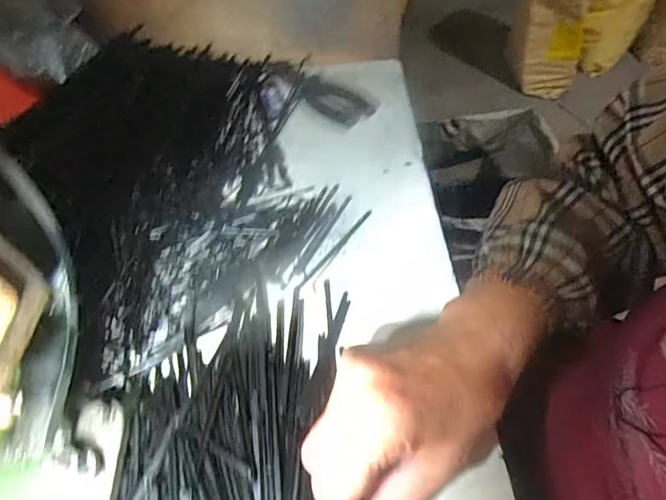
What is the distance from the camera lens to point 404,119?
46.1cm

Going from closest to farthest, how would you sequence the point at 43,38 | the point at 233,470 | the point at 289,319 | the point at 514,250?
1. the point at 233,470
2. the point at 514,250
3. the point at 289,319
4. the point at 43,38

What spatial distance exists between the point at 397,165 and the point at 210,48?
0.31m

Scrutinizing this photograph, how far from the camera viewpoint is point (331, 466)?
0.19 metres

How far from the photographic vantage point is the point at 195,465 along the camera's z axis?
23.3 cm

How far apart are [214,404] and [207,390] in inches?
0.48

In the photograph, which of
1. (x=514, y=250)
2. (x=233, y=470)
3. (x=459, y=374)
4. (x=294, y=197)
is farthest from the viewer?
(x=294, y=197)

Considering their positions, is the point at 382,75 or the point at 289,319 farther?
the point at 382,75

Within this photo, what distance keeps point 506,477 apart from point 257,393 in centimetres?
15.5

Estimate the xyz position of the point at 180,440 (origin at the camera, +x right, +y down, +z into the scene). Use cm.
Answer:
(-9.0, 11.2, 24.5)

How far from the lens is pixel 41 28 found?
460 mm

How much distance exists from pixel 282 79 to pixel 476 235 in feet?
1.10

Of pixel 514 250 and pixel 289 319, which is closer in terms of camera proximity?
pixel 514 250

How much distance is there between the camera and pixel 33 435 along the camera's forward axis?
18.2 centimetres

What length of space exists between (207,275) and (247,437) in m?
0.13

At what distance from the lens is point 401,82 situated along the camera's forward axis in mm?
513

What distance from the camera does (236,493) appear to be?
0.23m

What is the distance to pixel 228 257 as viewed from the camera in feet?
1.13

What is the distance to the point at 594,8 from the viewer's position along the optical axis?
170.6 cm

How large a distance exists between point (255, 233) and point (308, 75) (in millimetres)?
250

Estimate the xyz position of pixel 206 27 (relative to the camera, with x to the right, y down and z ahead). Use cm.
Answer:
(-15.4, -26.9, 50.4)

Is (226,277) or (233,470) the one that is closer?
(233,470)

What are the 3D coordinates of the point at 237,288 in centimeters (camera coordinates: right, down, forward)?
(-7.5, 3.1, 32.9)
